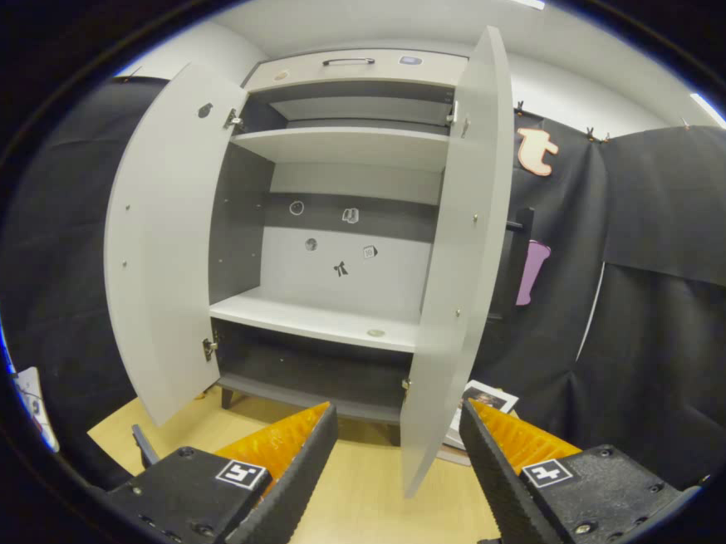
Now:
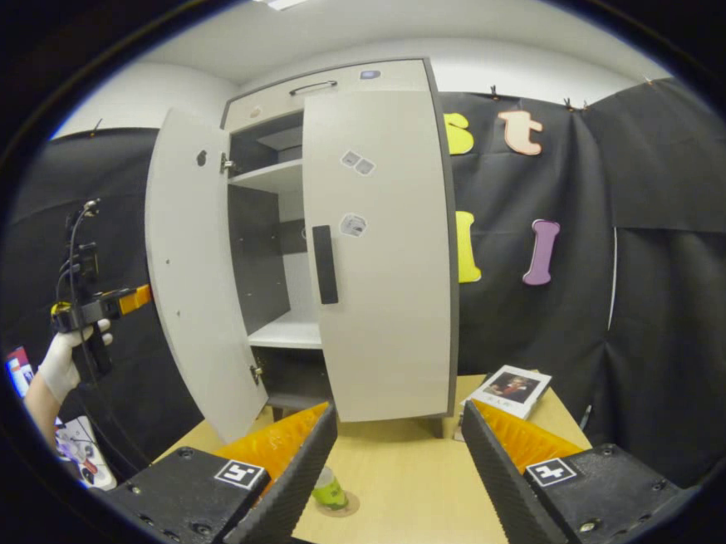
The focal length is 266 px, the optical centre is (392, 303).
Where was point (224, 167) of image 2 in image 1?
[230, 123]
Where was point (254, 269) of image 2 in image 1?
[232, 235]
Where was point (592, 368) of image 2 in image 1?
[554, 396]
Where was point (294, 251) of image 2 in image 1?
[278, 224]
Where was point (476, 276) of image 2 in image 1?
hidden
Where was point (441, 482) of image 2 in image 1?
[392, 493]
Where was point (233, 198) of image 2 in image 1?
[231, 156]
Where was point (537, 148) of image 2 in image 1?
[548, 170]
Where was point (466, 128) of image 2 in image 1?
hidden
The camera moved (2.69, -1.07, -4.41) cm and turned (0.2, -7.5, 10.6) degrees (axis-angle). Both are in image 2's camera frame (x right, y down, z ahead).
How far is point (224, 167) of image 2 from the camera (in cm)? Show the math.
In image 1: (230, 123)
Lens distortion: too large to triangulate
Estimated depth ~ 44.9 cm
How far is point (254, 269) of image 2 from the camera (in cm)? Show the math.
In image 1: (232, 235)
Lens distortion: too large to triangulate
Estimated depth ~ 63.4 cm
